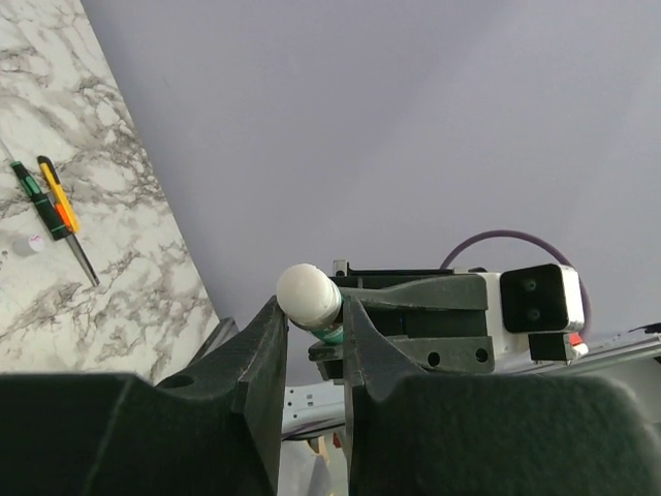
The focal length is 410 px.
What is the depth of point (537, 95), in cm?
70.3
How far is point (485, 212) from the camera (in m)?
0.777
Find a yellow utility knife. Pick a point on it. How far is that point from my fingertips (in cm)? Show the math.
Where the fingertips would meet: pixel (315, 304), depth ≈ 14.9 cm
Yellow utility knife: pixel (63, 207), depth ≈ 51.2 cm
Ahead = object depth - fingertip depth = 51.2 - 14.9 = 36.3 cm
Right of the fingertips ≈ -33.9 cm
Down from the fingertips ≈ -7.7 cm
Total distance = √(ahead² + right² + down²) = √(36.3² + (-33.9)² + (-7.7)²) = 50.3 cm
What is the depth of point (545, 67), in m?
0.687
